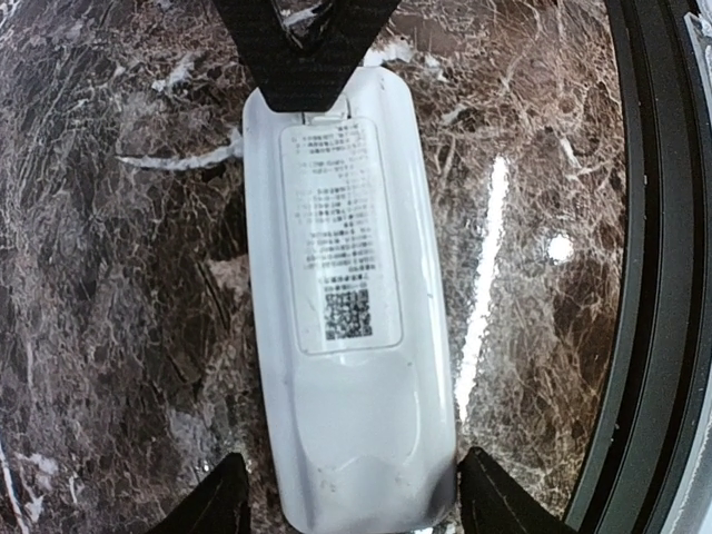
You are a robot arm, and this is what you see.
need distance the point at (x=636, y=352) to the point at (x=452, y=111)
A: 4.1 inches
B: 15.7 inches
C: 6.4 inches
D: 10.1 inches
A
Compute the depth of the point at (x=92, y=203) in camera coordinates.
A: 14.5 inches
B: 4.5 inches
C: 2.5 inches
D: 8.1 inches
B
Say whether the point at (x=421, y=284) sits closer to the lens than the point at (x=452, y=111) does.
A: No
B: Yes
B
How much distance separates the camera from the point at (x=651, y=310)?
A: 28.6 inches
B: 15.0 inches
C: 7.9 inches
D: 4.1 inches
D
